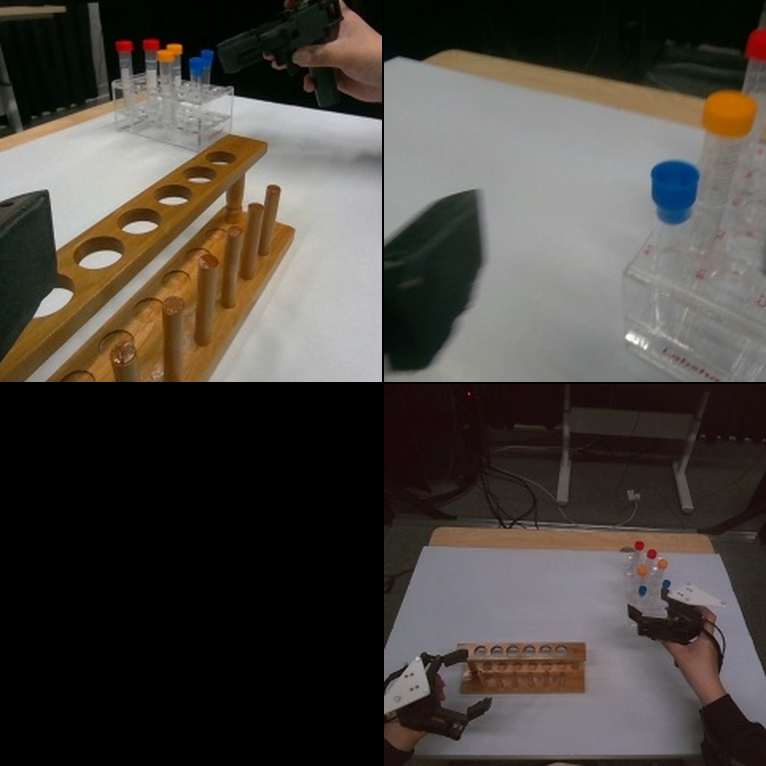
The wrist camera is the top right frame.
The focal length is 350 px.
I'd like the distance from the camera to the orange-capped tubes at (728, 150). [cm] Just the number. -> 14.5
What distance separates pixel (553, 195) from the camera, in cm? Just the number. -> 28.9
For my depth test, please say which of the blue-capped tube at (674, 209) and pixel (502, 51) is the farther object. -> pixel (502, 51)
Could you figure out which of pixel (488, 276) and pixel (610, 199) is farther away? -> pixel (610, 199)
How far away does pixel (628, 353) sit from the point where this was shot, in cm? Just the number. -> 18.7
Is pixel (459, 353) less than 30 cm from the camera? Return a boolean. -> true
